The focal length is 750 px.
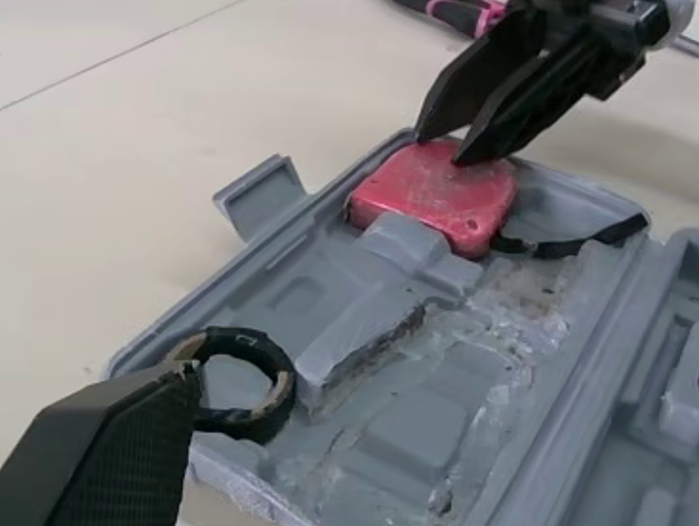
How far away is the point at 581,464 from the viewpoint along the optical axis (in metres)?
0.20

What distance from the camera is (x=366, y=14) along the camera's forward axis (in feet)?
1.69

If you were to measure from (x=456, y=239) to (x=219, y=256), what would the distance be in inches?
3.71

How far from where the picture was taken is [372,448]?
221mm

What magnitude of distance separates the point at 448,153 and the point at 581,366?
4.87 inches

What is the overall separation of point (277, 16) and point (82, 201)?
0.23m

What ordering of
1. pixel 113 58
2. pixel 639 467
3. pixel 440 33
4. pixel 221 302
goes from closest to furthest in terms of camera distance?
pixel 639 467 → pixel 221 302 → pixel 113 58 → pixel 440 33

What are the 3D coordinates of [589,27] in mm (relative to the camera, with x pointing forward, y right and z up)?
(300, 95, 93)

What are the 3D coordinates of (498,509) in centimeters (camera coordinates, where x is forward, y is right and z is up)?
(19.3, 3.9, -6.6)

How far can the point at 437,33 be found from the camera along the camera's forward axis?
0.50m

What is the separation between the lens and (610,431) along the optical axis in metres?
0.22

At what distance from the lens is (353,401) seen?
0.23 m

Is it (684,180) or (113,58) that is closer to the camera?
(684,180)

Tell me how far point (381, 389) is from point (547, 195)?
0.13 m

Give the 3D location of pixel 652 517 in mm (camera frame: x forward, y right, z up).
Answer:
(198, 84, -71)

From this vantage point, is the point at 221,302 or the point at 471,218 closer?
the point at 221,302

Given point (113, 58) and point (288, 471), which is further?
point (113, 58)

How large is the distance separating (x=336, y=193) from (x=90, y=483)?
0.25 meters

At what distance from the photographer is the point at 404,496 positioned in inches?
8.22

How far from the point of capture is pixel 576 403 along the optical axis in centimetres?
22.5

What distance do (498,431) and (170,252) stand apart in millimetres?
152

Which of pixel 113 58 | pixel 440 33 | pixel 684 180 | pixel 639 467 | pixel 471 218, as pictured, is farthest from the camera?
pixel 440 33

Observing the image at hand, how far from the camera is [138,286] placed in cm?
28.8
